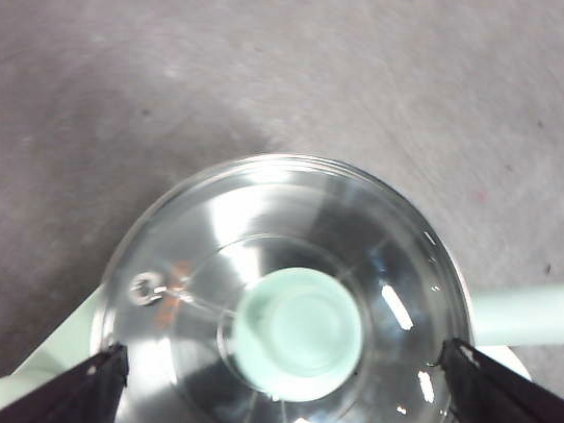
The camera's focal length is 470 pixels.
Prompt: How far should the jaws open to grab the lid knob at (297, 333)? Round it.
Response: 5cm.

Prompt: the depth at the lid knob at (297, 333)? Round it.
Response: 15cm.

